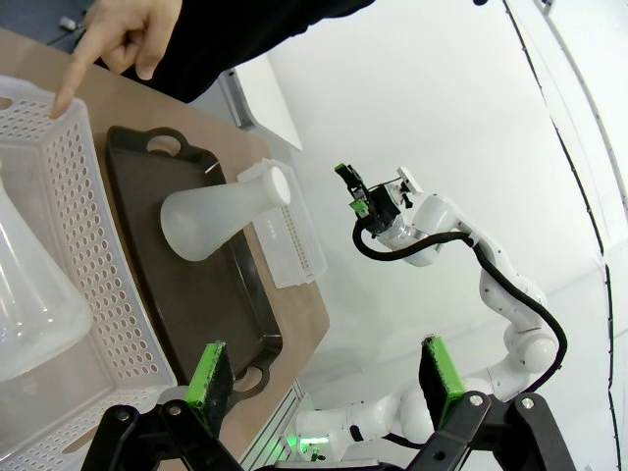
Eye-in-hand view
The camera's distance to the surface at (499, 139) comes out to 1.42 m.
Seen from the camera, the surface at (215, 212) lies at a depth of 0.45 m.
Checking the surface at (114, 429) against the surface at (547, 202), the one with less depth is the surface at (114, 429).
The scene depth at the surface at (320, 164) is 1.60 m.
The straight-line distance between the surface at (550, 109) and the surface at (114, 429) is 1.85 m.
